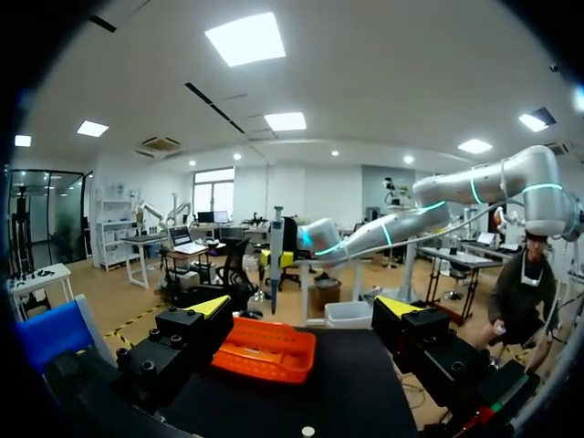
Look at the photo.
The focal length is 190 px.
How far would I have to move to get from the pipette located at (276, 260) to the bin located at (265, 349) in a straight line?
31 centimetres

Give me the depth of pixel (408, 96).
171 centimetres

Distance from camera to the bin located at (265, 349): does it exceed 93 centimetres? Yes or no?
no

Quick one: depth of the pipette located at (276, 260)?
37 centimetres

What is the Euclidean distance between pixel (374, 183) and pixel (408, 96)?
348 centimetres

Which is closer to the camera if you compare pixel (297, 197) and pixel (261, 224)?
pixel (261, 224)

